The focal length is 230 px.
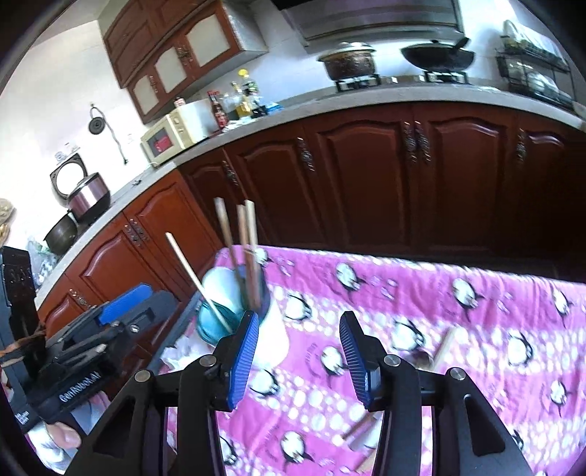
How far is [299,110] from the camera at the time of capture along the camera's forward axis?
2.372 ft

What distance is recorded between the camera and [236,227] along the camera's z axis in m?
1.311

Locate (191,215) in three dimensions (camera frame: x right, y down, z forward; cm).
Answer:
(-60.1, -14.5, 125.6)

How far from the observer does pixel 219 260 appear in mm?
542

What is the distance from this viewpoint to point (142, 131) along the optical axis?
1.365 m

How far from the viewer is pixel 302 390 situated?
0.877 feet

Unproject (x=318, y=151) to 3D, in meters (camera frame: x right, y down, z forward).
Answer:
(0.095, -0.333, 0.824)

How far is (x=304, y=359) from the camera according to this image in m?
0.308

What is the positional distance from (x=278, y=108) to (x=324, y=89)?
0.288 m

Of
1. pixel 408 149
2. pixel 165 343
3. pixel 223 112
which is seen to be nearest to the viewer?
pixel 408 149

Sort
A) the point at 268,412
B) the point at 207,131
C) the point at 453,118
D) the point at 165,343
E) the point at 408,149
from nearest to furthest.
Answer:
1. the point at 268,412
2. the point at 453,118
3. the point at 408,149
4. the point at 165,343
5. the point at 207,131

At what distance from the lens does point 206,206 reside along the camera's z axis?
1.290 metres

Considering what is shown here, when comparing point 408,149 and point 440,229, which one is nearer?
point 408,149

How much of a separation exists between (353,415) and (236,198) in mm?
1093

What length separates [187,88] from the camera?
3.573 ft

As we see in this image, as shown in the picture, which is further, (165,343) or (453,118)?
(165,343)

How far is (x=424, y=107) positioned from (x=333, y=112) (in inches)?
12.33

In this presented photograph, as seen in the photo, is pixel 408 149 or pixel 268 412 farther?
pixel 408 149

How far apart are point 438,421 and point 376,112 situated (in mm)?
795

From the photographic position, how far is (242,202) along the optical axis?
1152 mm

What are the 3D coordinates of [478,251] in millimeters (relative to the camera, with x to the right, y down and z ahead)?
(815, 36, 755)

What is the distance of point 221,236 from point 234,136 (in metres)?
0.716

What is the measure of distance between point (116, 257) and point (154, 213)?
308 millimetres
